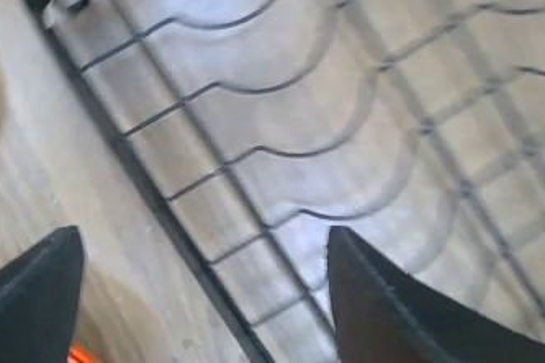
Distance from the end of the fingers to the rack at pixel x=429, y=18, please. 224 mm.
